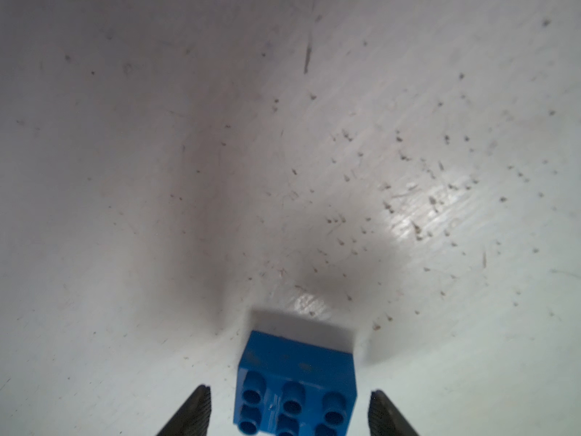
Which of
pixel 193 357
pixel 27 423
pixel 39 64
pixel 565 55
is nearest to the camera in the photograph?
pixel 565 55

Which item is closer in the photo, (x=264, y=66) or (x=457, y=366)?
(x=264, y=66)

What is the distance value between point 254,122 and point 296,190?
0.094 feet

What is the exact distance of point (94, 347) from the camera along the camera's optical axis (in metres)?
0.135

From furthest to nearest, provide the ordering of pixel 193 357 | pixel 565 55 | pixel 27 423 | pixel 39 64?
pixel 27 423, pixel 193 357, pixel 39 64, pixel 565 55

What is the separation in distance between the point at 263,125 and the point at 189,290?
0.260 ft

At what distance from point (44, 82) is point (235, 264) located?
0.340 ft

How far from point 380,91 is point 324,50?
0.076 feet

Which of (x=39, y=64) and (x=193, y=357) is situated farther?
(x=193, y=357)

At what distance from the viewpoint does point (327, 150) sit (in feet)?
0.298

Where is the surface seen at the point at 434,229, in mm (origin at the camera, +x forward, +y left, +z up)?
(93, -55, -4)

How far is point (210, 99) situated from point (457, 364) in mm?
146

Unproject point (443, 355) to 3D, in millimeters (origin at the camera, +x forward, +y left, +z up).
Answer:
(108, -67, -57)

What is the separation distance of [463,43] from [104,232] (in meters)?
0.157

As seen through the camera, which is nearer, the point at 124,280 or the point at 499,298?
the point at 499,298

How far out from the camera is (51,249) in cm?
12.0

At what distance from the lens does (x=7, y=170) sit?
11.2 cm

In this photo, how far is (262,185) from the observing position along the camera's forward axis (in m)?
0.098

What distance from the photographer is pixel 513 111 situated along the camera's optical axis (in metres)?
0.080

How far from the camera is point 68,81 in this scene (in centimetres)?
9.7

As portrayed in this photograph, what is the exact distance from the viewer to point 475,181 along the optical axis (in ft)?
0.285

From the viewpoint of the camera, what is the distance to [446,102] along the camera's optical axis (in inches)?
3.21

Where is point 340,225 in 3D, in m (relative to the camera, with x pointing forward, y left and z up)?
(0.098, -0.020, -0.003)
